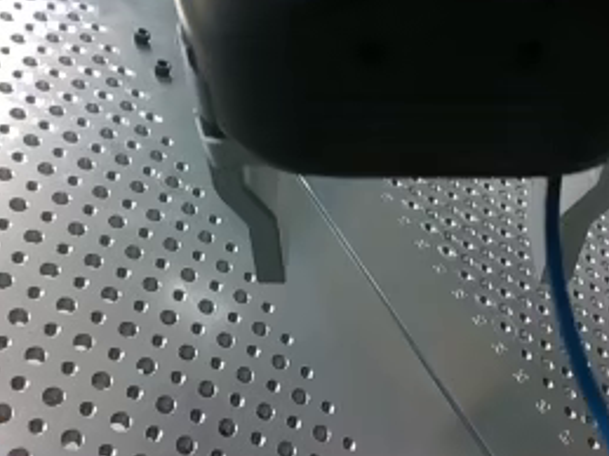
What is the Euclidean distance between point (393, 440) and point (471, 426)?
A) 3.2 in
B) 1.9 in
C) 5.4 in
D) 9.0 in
B)
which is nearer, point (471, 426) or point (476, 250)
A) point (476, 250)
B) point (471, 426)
B)
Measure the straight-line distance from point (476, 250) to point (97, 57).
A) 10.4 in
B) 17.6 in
A)
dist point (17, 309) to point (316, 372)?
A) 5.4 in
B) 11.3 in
A)
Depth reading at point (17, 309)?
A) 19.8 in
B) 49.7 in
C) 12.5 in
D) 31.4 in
C)
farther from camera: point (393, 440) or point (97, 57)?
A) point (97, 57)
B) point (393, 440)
A)
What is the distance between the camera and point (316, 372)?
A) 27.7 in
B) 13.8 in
B)
